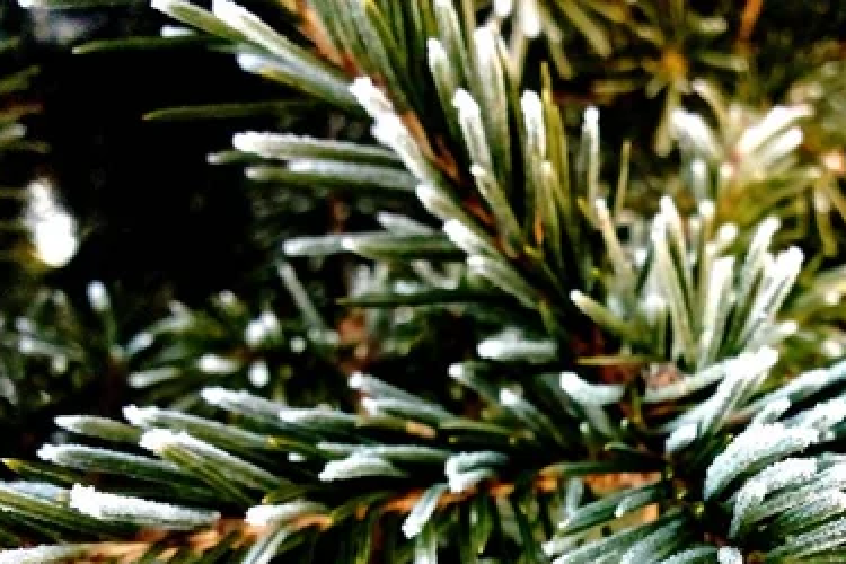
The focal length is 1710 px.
(1) How wide is the frost-covered pine needle located at (138, 510) where the fingers would close on it, in cm?
Solution: about 0.3 centimetres
(2) I'd like the distance from the camera to the frost-covered pine needle located at (138, 510). Report lengths in cm.
Solution: about 17.4 centimetres
